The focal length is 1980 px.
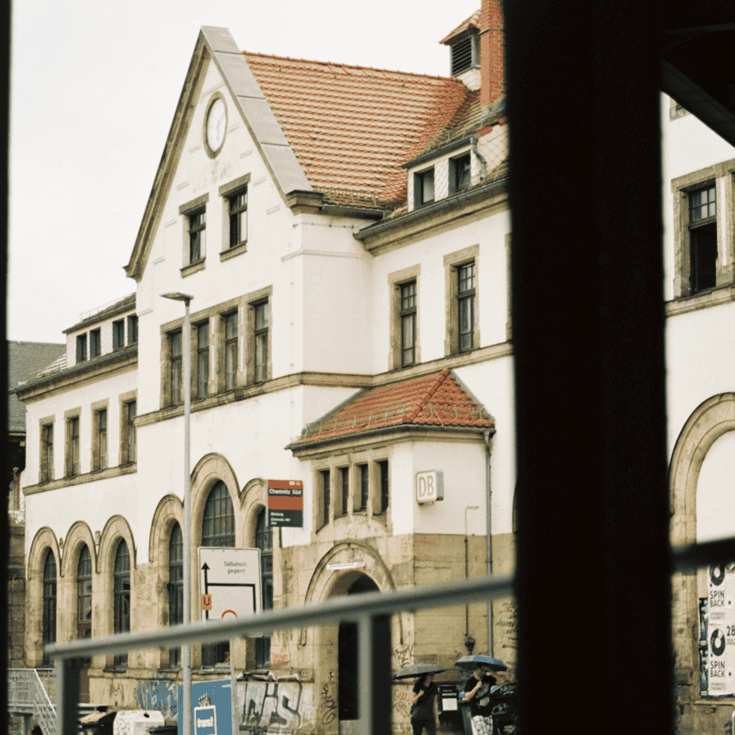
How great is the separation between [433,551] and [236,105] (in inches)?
542

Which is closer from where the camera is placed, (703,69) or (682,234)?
(703,69)

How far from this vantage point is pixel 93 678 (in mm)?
7553

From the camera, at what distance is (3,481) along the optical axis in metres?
6.83

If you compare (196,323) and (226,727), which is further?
(196,323)

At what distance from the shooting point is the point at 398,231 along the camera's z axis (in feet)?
142

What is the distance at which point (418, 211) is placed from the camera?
42339 millimetres

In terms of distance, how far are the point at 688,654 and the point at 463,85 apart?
3225 cm

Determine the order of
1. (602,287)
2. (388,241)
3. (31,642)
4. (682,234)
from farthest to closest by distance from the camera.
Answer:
(31,642), (388,241), (682,234), (602,287)

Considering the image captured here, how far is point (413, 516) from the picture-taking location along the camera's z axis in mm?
38867

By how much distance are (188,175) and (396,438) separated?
1290cm

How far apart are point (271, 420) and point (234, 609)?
12769mm

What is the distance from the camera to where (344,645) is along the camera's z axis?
5181 mm

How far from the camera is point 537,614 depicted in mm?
4221

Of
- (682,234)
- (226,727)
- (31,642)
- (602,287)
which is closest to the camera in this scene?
(602,287)

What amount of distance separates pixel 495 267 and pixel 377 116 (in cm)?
1000

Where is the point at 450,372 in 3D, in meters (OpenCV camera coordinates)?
(1.71, 0.11, 40.81)

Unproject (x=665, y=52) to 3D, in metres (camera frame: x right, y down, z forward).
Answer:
(1.77, -1.87, 11.83)

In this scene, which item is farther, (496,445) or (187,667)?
(496,445)

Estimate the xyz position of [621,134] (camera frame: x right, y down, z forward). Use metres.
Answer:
(0.55, -0.50, 4.32)

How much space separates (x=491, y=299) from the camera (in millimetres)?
39877

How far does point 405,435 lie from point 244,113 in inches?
448

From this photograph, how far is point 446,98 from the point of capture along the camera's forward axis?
50.1 metres
